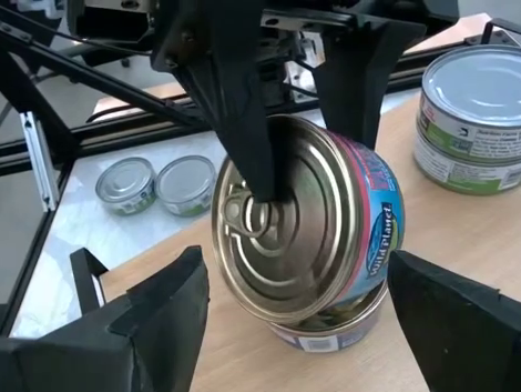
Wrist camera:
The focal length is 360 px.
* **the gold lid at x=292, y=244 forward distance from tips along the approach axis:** 4 cm.
